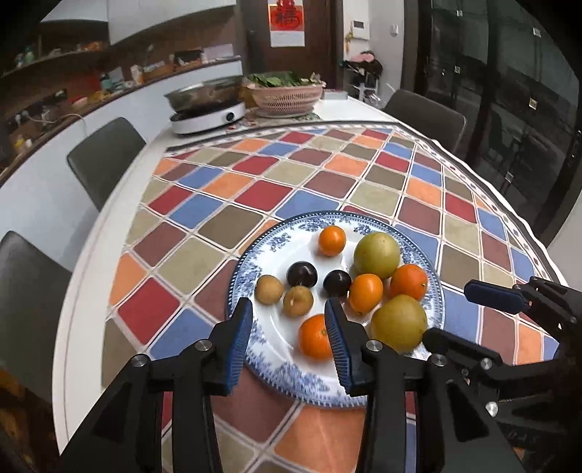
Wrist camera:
**Point to a plate, then give the depth in m.**
(276, 378), 0.153 m

**Estimate how far from the lens the orange near (315, 337) is. (Unit: m) Reply in plain English.**
About 0.155 m.

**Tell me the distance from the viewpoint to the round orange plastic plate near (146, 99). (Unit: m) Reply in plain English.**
I don't see any round orange plastic plate in this image.

